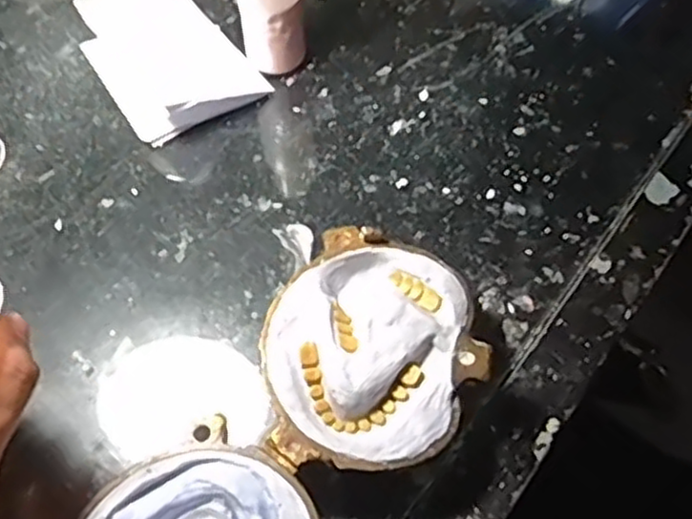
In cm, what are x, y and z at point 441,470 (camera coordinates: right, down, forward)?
(4.2, 9.3, 31.6)

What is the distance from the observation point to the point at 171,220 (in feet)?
1.283

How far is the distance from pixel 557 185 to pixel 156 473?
25.6 cm

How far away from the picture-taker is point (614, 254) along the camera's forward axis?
0.376 m

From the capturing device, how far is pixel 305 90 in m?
0.443

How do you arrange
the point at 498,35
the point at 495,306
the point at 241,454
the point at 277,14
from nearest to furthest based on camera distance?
the point at 241,454
the point at 495,306
the point at 277,14
the point at 498,35

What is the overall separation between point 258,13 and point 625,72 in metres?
0.229

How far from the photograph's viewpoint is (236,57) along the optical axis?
1.496 ft

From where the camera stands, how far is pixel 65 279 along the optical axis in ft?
1.220

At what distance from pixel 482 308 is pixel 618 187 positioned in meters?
0.113

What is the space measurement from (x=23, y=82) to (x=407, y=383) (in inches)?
12.40

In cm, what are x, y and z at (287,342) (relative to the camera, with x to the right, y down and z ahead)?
(-2.5, 3.6, 31.5)

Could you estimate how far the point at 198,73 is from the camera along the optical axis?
451mm

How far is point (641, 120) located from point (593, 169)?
0.052 meters

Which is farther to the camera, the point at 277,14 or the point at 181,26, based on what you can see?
the point at 181,26

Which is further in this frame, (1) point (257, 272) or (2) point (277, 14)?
(2) point (277, 14)

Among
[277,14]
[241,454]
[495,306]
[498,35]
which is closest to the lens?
[241,454]

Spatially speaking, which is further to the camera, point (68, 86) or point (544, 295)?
point (68, 86)

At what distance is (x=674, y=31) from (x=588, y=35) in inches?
2.19

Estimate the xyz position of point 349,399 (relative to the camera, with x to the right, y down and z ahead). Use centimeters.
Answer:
(0.2, 5.8, 30.0)

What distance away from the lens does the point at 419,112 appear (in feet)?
1.417

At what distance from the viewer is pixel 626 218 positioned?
0.390 meters

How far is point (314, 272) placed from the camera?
1.096ft
